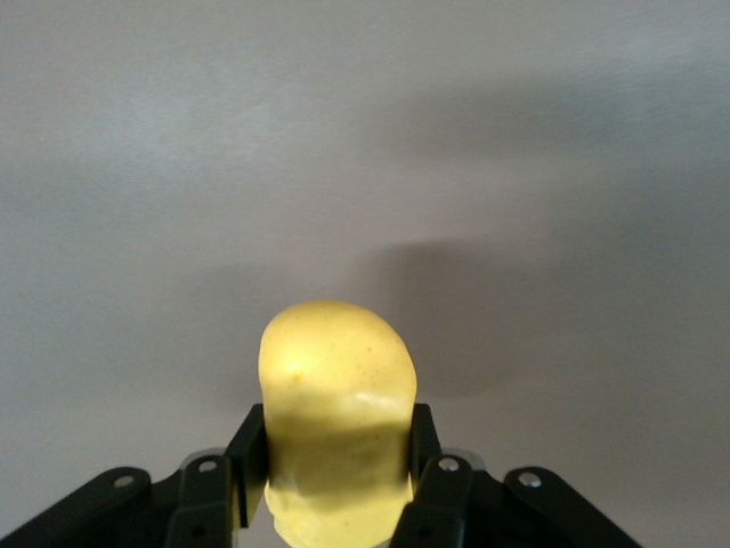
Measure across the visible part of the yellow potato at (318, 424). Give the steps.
Physical size ≈ 4.4 cm
Endpoints: (266, 424), (410, 424)
Apparent size = 410 − 266 = 144 px
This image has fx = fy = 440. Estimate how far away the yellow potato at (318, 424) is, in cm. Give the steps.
Distance from the camera = focal length × physical size ÷ apparent size = 440 × 4.4 ÷ 144 = 13.4 cm
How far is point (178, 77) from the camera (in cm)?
20.8
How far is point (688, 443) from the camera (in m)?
0.254
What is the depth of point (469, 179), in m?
0.215
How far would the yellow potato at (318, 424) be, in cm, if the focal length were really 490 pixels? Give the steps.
Distance from the camera = focal length × physical size ÷ apparent size = 490 × 4.4 ÷ 144 = 15.0 cm
